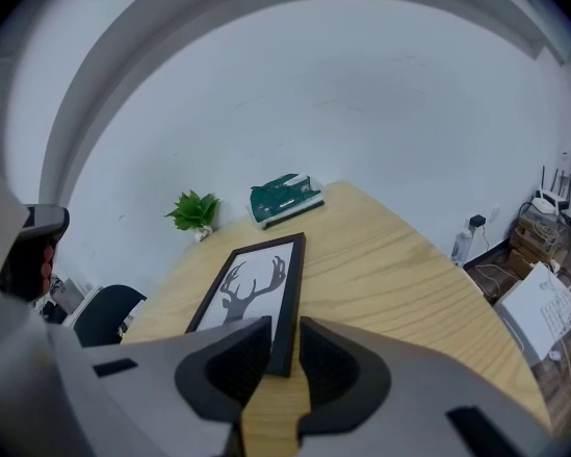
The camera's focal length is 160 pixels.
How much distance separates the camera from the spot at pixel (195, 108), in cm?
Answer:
37.7
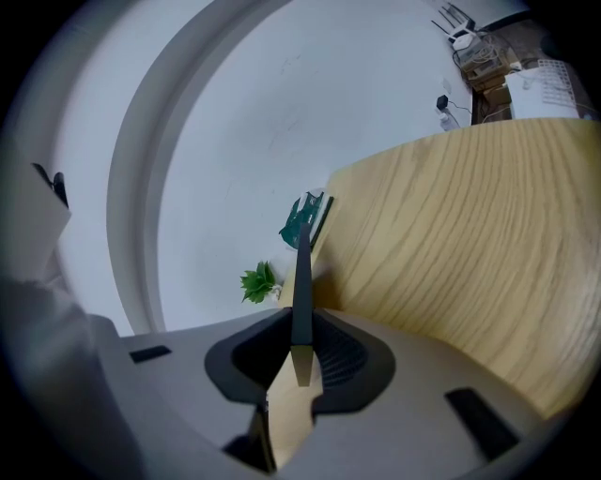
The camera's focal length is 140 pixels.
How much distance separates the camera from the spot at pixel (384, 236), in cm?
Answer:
15.5
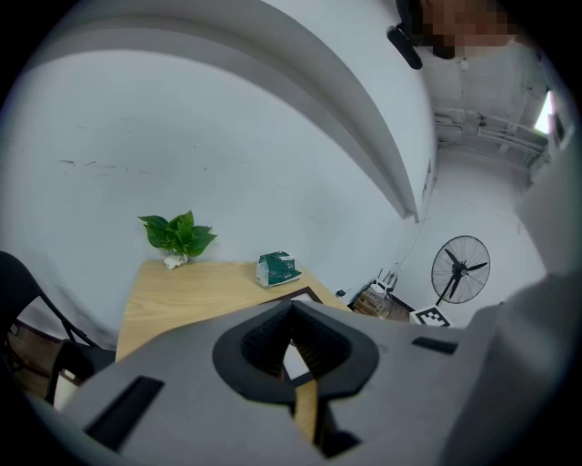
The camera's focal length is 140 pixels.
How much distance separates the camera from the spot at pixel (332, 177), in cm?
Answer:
61.6
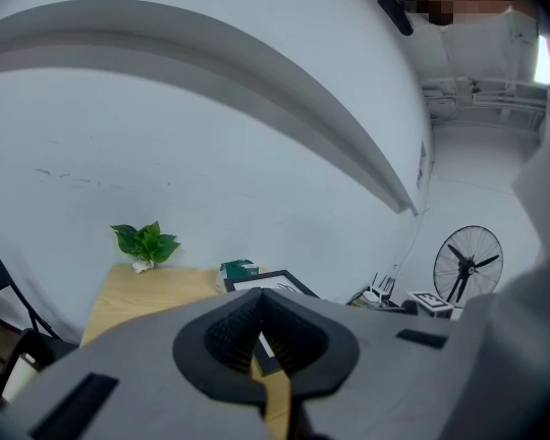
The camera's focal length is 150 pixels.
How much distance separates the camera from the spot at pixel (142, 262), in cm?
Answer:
38.8
